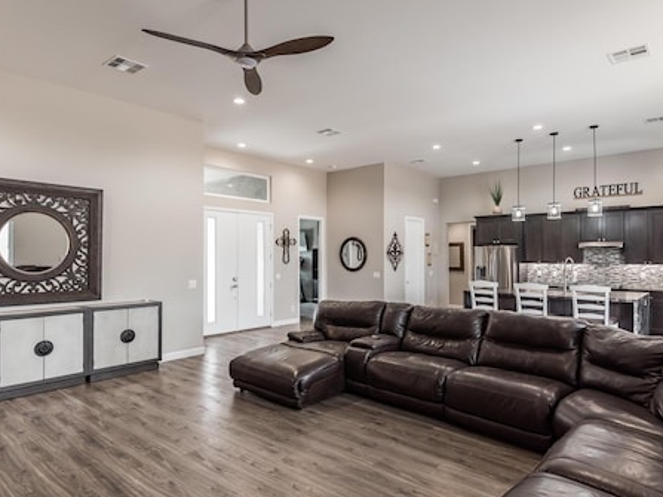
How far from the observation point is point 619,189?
26.2 feet

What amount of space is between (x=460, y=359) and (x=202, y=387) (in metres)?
2.83

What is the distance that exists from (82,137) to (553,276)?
8.63 meters

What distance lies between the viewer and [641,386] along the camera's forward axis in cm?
290

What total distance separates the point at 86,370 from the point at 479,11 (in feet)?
17.8

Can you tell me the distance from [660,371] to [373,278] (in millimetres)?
6168

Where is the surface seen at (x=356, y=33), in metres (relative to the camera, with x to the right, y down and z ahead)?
(0.23, -1.91, 3.72)

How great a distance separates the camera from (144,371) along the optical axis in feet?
17.6

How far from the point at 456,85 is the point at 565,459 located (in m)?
4.08

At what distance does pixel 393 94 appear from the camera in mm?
5131

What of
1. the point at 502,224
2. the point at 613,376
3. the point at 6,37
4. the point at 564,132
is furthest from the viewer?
the point at 502,224

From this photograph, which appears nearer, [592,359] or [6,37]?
[592,359]

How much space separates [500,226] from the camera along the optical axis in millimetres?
9076

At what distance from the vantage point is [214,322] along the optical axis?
764 cm

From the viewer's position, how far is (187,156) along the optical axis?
616 centimetres

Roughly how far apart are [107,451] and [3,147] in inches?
140

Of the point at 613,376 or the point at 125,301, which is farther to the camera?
the point at 125,301

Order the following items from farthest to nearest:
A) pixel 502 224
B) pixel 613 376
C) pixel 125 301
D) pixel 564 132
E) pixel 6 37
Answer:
1. pixel 502 224
2. pixel 564 132
3. pixel 125 301
4. pixel 6 37
5. pixel 613 376

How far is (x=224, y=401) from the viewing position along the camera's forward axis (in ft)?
13.9

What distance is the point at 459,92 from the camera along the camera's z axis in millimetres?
5058

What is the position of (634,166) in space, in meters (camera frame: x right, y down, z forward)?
(5.78, -1.55, 7.87)

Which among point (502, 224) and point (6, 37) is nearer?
point (6, 37)

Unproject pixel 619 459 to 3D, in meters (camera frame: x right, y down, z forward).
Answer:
(1.42, 1.04, 2.01)
